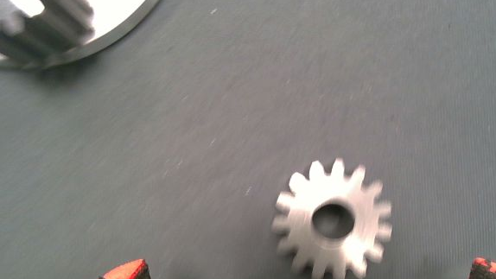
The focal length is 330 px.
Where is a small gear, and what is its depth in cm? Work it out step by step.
Location: (337, 255)
Endpoints: (273, 221), (380, 221)
Size in the image = 380 - 273 = 107 px
Physical size ~ 3.7 cm
Depth = focal length * physical size / size in the image = 330 * 3.7 / 107 = 11.4 cm
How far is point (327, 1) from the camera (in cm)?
13.6
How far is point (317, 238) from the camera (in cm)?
11.4
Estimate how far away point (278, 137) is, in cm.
13.6
